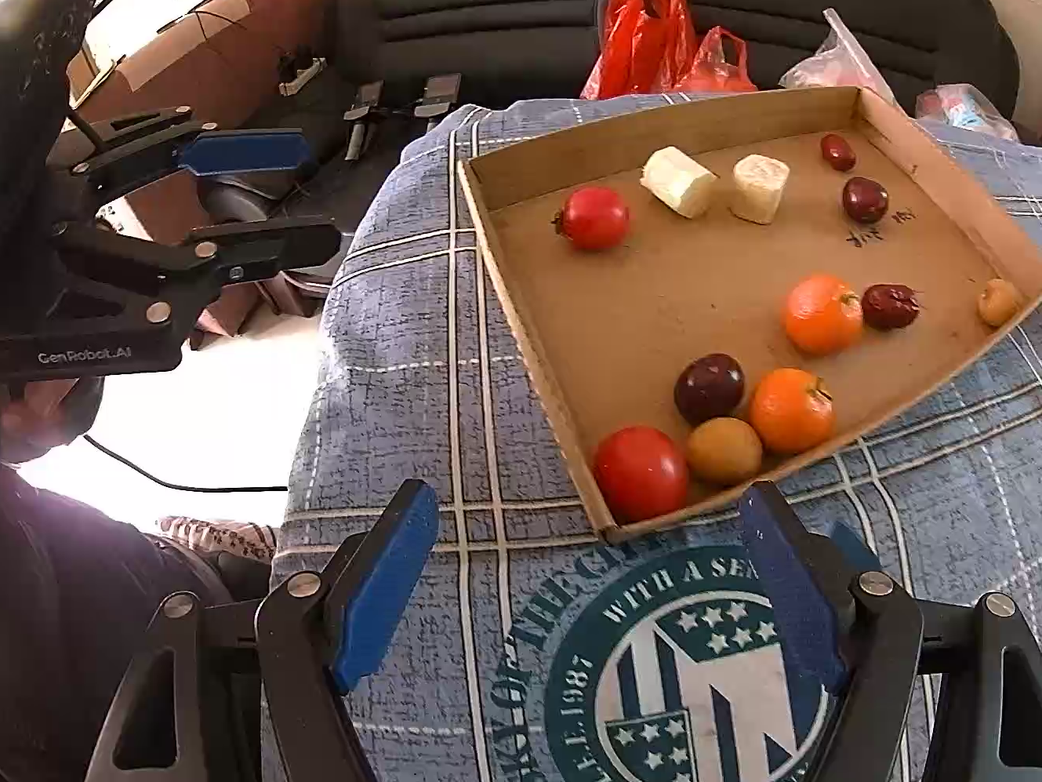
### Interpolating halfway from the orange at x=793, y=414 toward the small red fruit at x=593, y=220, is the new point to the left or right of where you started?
left

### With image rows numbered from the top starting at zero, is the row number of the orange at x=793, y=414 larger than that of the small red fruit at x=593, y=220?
yes

